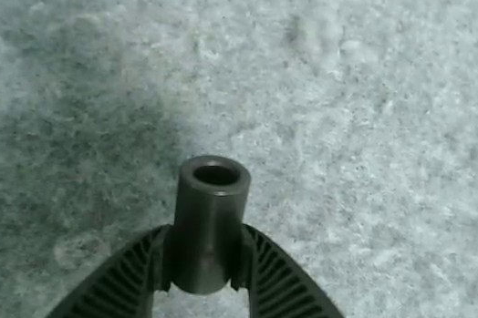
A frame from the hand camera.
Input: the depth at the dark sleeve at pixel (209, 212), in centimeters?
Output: around 10.7 centimeters
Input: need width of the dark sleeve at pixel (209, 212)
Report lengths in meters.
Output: around 0.019 meters
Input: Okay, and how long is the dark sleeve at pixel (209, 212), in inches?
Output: around 1.6 inches
